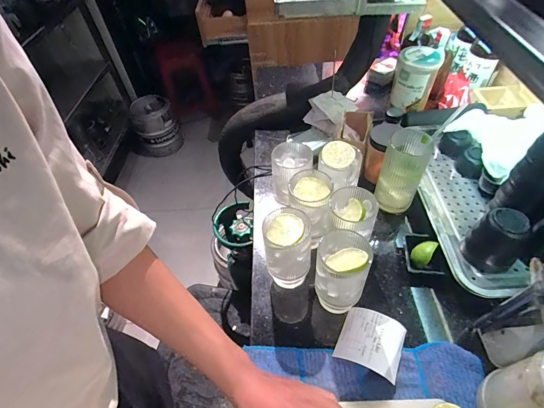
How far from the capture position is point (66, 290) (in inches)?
9.70

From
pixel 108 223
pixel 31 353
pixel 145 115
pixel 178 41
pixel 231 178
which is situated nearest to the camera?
pixel 31 353

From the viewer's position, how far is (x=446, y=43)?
0.707 m

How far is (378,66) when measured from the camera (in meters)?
0.840

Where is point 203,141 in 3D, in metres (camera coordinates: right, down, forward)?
(-0.418, -0.377, 1.933)

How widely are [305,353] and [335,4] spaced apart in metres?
0.605

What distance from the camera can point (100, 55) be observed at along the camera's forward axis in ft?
4.891

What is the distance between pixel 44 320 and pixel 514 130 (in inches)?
29.97

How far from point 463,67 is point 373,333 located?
0.656m

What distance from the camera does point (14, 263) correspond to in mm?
206

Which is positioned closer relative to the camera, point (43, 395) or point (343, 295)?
point (43, 395)

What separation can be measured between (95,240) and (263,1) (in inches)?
44.27

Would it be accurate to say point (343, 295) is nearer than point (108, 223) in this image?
No

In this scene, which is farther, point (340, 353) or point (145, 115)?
point (145, 115)

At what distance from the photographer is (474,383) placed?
40.7 centimetres

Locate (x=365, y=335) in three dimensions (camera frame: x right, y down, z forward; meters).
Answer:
(0.128, 0.181, 0.438)

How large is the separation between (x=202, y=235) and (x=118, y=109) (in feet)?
2.577

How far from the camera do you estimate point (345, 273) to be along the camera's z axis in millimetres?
378

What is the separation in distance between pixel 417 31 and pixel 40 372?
2.885ft

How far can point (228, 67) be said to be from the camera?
72.20 inches

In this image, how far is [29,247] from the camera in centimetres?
21.6

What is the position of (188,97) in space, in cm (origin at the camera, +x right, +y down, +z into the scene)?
(-49.8, -63.7, 190.6)

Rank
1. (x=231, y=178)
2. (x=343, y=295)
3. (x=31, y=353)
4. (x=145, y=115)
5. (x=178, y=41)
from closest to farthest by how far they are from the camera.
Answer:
(x=31, y=353), (x=343, y=295), (x=231, y=178), (x=145, y=115), (x=178, y=41)
